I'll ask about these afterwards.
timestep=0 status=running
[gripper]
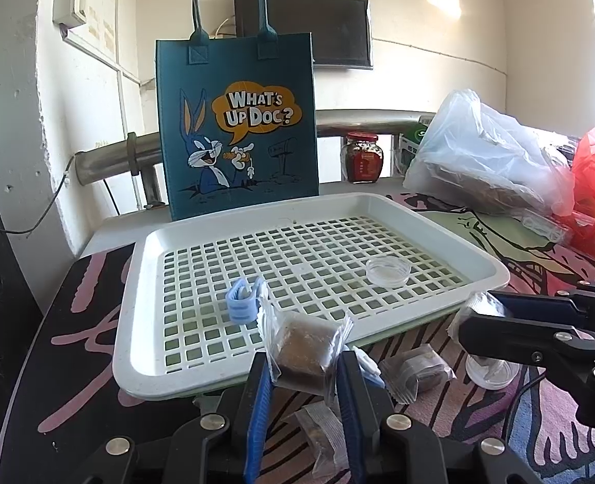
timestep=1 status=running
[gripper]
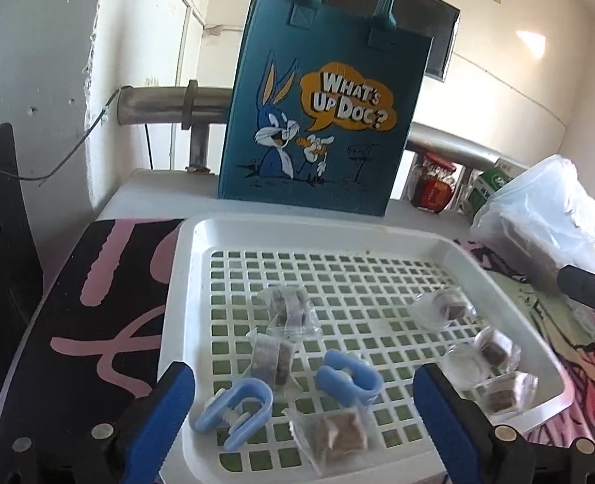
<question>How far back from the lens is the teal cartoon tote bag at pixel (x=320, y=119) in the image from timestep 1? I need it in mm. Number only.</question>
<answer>405</answer>
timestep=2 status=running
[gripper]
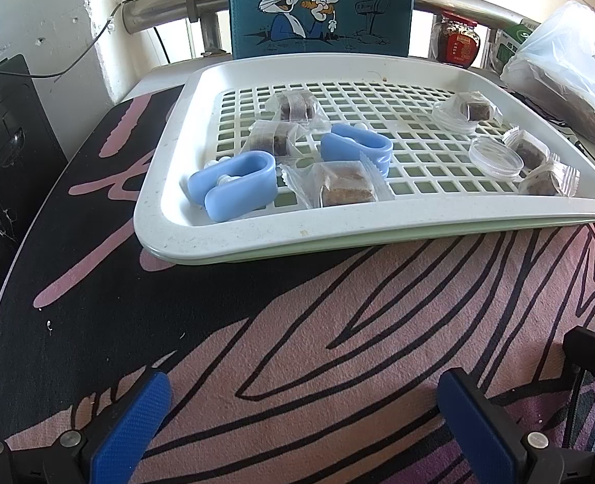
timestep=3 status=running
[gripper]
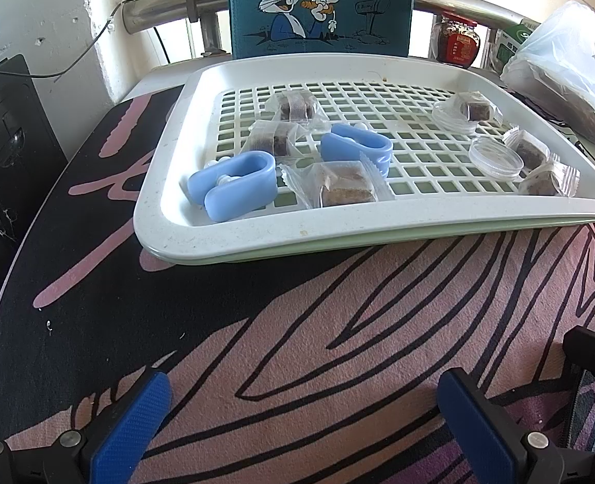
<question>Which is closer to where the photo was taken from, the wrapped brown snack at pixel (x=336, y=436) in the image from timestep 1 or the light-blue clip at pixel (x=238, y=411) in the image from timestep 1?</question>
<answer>wrapped brown snack</answer>
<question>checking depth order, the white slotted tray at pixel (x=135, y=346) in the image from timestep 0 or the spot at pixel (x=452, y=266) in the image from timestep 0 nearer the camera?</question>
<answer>white slotted tray at pixel (x=135, y=346) in the image from timestep 0</answer>
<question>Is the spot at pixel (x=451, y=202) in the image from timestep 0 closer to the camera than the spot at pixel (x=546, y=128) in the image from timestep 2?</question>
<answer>no</answer>
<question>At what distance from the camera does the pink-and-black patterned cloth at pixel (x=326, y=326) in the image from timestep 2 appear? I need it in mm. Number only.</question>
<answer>122</answer>
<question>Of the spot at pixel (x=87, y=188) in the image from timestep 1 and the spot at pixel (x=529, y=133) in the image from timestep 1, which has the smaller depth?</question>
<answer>spot at pixel (x=87, y=188) in the image from timestep 1</answer>
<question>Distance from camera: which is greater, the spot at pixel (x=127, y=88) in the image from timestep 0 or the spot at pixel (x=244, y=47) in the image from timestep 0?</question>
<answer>spot at pixel (x=127, y=88) in the image from timestep 0</answer>
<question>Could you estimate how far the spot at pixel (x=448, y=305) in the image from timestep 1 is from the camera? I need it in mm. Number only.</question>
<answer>235</answer>
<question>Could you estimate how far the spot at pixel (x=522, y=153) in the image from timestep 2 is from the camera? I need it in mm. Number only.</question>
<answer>183</answer>
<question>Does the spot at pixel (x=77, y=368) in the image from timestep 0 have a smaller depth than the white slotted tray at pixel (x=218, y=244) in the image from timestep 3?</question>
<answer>no</answer>
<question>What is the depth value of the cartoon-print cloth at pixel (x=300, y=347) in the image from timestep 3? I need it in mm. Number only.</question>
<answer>116</answer>
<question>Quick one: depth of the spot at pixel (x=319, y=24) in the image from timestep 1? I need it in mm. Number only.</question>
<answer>340</answer>
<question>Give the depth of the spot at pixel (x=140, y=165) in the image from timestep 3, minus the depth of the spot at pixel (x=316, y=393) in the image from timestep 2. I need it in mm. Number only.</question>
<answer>104</answer>
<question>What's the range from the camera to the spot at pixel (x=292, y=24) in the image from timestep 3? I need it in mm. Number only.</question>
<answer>360</answer>
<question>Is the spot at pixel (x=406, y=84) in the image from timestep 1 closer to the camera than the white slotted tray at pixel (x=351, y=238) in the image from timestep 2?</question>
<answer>no</answer>
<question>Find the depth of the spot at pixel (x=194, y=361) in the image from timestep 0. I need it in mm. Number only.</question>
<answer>190</answer>
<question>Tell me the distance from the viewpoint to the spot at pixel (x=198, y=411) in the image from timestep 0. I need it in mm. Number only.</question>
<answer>166</answer>
